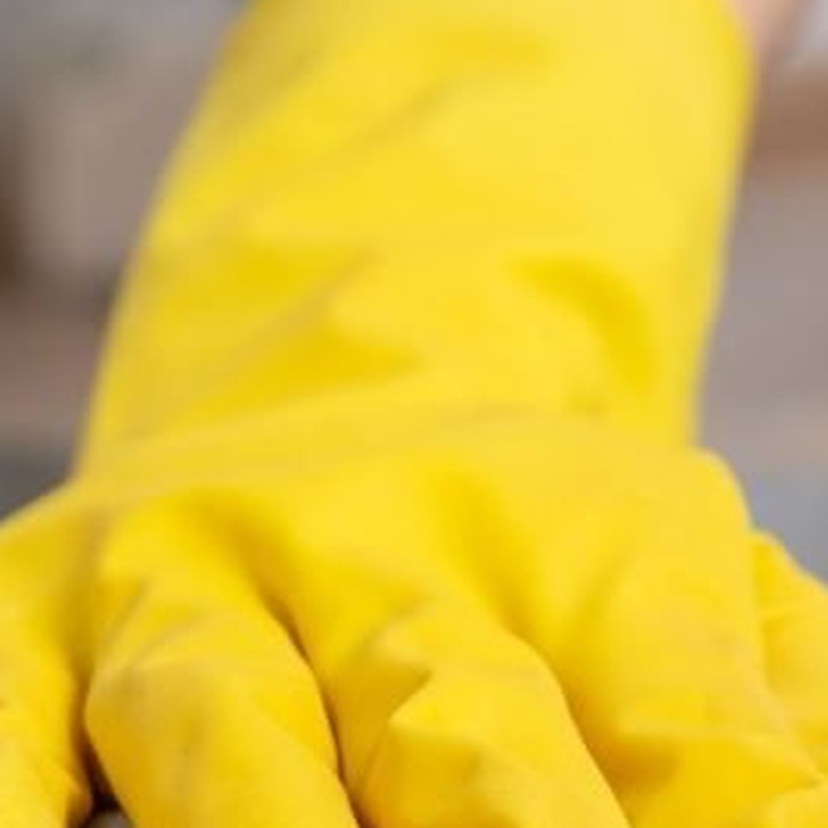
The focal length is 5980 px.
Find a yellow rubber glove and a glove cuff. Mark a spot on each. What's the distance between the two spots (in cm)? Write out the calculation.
Yellow rubber glove: pixel (426, 547), depth ≈ 77.7 cm
Glove cuff: pixel (448, 178), depth ≈ 90.9 cm
Gap across the image ≈ 6.2 cm
Depth gap = 90.9 - 77.7 = 13.2 cm
Distance = √(gap across the image² + depth gap²) = √(6.2² + 13.2²) = 14.6 cm
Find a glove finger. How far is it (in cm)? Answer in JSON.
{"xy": [246, 817], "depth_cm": 70.1}
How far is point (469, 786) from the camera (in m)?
0.696
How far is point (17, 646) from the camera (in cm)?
77.6
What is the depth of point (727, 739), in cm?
71.9
